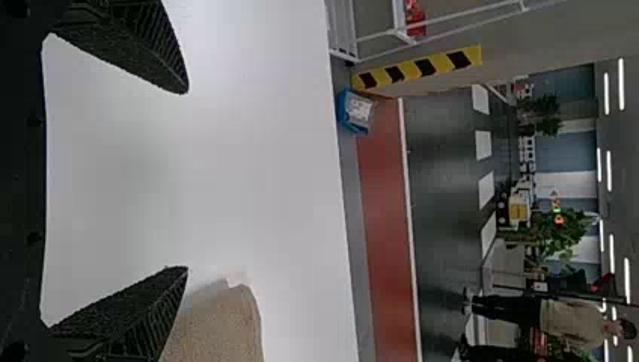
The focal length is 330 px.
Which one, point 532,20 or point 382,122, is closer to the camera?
point 532,20

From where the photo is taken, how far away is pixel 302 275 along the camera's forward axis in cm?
42.8

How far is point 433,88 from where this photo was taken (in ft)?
8.04

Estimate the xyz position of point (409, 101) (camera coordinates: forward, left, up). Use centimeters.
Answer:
(314.8, -86.3, 75.2)

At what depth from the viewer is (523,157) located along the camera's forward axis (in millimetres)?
12633

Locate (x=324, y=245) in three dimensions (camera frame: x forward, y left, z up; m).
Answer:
(0.471, -0.007, -0.094)

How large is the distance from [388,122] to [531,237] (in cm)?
659.6

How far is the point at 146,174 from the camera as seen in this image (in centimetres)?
27.0

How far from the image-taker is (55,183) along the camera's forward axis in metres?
0.22

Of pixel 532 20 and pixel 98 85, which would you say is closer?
pixel 98 85

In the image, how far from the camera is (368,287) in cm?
231.2

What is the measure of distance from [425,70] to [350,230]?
1.09 meters

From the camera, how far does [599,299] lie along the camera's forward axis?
4.83 m

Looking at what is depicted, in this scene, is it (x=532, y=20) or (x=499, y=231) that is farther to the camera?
(x=499, y=231)

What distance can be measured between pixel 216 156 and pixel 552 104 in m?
14.74

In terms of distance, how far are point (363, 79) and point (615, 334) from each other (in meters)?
4.13

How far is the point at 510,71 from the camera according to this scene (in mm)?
2098

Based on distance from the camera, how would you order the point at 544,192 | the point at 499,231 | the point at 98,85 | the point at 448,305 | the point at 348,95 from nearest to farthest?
1. the point at 98,85
2. the point at 348,95
3. the point at 448,305
4. the point at 499,231
5. the point at 544,192

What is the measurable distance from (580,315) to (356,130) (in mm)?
3752

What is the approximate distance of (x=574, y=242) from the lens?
7367mm

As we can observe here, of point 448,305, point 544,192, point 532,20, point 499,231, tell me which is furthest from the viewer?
point 544,192

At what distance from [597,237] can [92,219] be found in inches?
559.08

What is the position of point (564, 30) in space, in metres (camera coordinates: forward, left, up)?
(1.527, -1.156, 0.703)
